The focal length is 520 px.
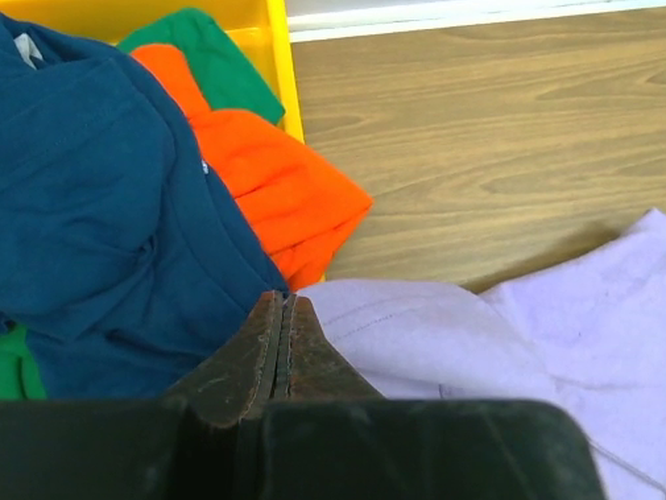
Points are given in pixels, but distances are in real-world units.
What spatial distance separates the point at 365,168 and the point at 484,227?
0.339ft

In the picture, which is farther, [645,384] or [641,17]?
[641,17]

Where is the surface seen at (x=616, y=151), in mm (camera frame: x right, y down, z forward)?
(231, -81, 429)

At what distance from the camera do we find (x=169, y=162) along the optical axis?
25.9 cm

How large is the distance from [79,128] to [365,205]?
0.17 metres

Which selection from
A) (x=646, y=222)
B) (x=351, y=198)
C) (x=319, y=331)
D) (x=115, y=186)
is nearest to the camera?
(x=319, y=331)

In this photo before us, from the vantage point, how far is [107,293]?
24.5 centimetres

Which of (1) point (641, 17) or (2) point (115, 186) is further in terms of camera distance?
(1) point (641, 17)

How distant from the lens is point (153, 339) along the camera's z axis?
0.925 feet

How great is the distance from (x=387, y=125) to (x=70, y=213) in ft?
0.85

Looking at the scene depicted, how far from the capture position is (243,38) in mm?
403

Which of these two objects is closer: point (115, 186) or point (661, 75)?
point (115, 186)

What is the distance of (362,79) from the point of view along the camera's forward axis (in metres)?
0.42

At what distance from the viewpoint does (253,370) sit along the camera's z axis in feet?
0.29

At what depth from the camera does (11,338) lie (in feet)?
0.94

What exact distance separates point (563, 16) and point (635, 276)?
0.743 feet

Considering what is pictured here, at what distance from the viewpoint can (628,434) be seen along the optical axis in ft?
1.23

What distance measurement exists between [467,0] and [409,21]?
0.176 feet

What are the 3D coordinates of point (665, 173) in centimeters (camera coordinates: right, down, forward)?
(27.1, -6.2, 43.1)

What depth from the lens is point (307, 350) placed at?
9.8 centimetres

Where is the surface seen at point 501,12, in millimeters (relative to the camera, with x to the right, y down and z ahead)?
(142, -200, 439)

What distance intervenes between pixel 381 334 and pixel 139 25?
29.1cm

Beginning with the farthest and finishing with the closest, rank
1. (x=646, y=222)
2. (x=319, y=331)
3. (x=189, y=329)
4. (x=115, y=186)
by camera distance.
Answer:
1. (x=646, y=222)
2. (x=189, y=329)
3. (x=115, y=186)
4. (x=319, y=331)
